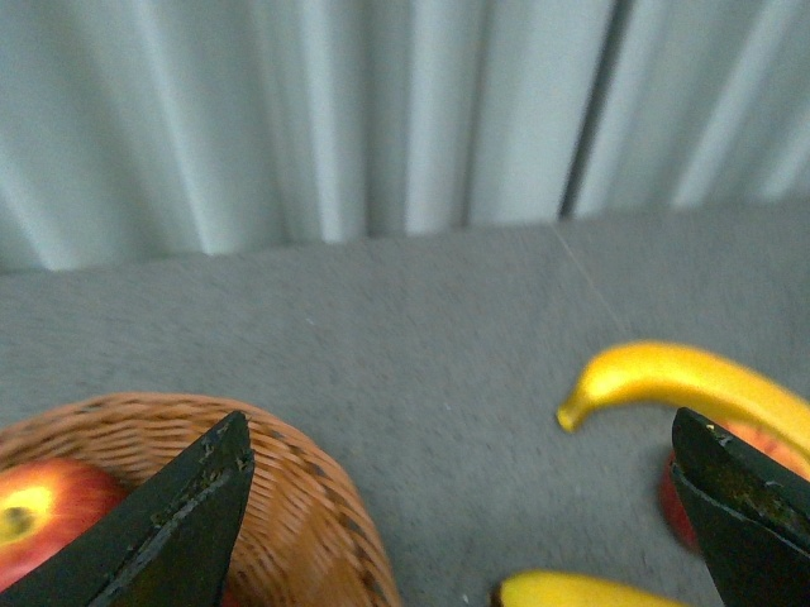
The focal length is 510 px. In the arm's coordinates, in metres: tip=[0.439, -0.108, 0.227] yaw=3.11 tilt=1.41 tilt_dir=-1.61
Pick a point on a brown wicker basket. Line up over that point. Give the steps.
Brown wicker basket: at (308, 549)
Going straight down, the gripper lands: below the image
Error right in the image ≈ -0.046 m
Error up in the image ≈ 0.047 m
Image right, in the arm's axes = (cos(yaw), sin(yaw)) = (cos(3.11), sin(3.11)) = (-1.000, 0.032)
Image up, in the arm's axes = (-sin(yaw), cos(yaw)) = (-0.032, -1.000)
Move = error right × image right + error up × image up = -0.046 × (-1.000, 0.032) + 0.047 × (-0.032, -1.000) = (0.044, -0.048) m
Goal = tip + move = (0.439, -0.108) + (0.044, -0.048) = (0.483, -0.156) m
Distance to move = √(0.044² + (-0.048)²) = 0.065 m
Lined up already (within 0.02 m)? 0.065 ≥ 0.02, so no
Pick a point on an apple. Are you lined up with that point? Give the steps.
Apple: at (55, 498)
Going straight down, the gripper lands: below the image
Error right in the image ≈ -0.148 m
Error up in the image ≈ 0.045 m
Image right, in the arm's axes = (cos(yaw), sin(yaw)) = (cos(3.11), sin(3.11)) = (-1.000, 0.032)
Image up, in the arm's axes = (-sin(yaw), cos(yaw)) = (-0.032, -1.000)
Move = error right × image right + error up × image up = -0.148 × (-1.000, 0.032) + 0.045 × (-0.032, -1.000) = (0.147, -0.050) m
Goal = tip + move = (0.439, -0.108) + (0.147, -0.050) = (0.586, -0.158) m
Distance to move = √(0.147² + (-0.050)²) = 0.155 m
Lined up (within 0.02 m)? 0.155 ≥ 0.02, so no
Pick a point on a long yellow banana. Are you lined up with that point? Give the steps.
Long yellow banana: at (681, 376)
Going straight down, the gripper lands: below the image
Error right in the image ≈ 0.182 m
Error up in the image ≈ 0.166 m
Image right, in the arm's axes = (cos(yaw), sin(yaw)) = (cos(3.11), sin(3.11)) = (-1.000, 0.032)
Image up, in the arm's axes = (-sin(yaw), cos(yaw)) = (-0.032, -1.000)
Move = error right × image right + error up × image up = 0.182 × (-1.000, 0.032) + 0.166 × (-0.032, -1.000) = (-0.187, -0.160) m
Goal = tip + move = (0.439, -0.108) + (-0.187, -0.160) = (0.252, -0.268) m
Distance to move = √((-0.187)² + (-0.160)²) = 0.246 m
Lined up (within 0.02 m)? 0.246 ≥ 0.02, so no
